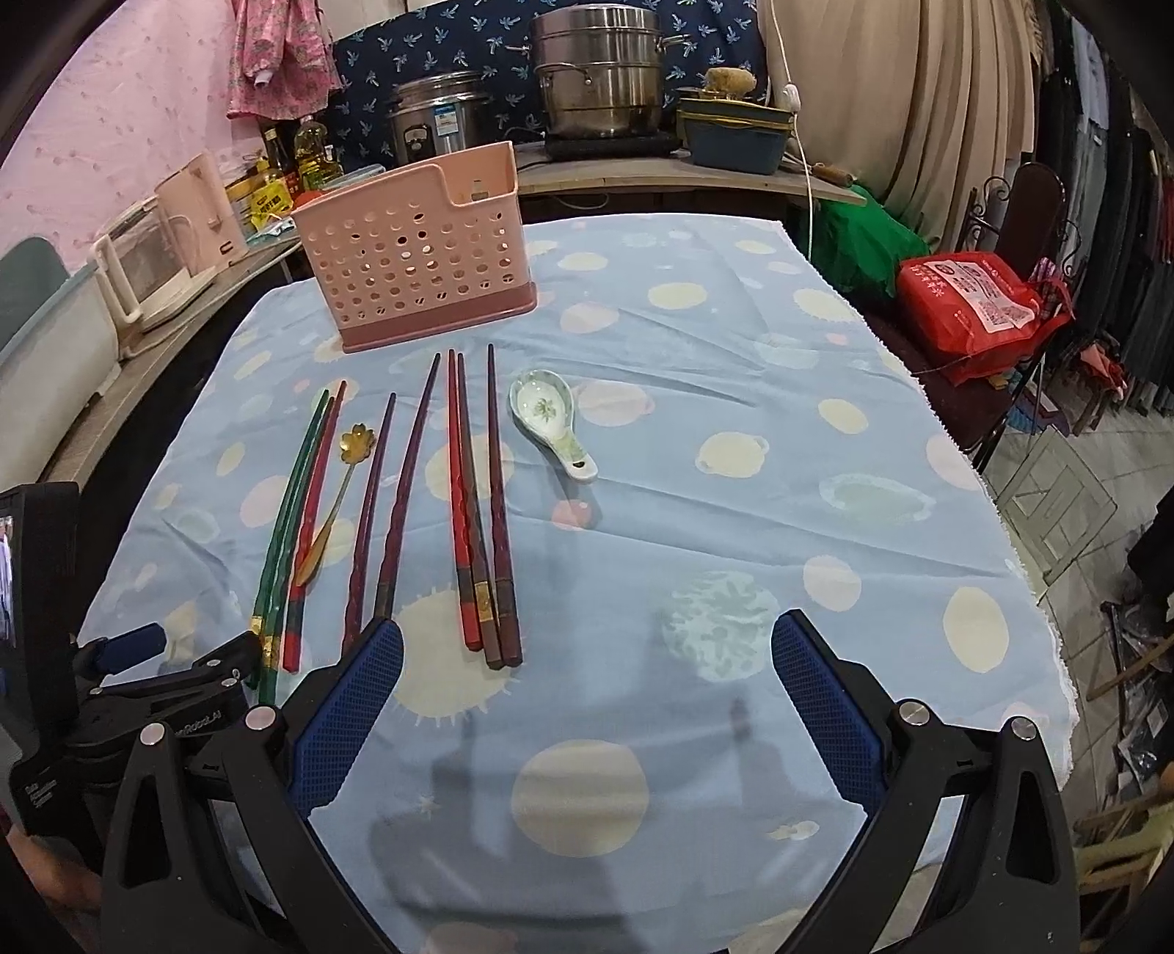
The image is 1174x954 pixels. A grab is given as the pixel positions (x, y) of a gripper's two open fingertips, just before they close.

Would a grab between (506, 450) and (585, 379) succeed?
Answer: Yes

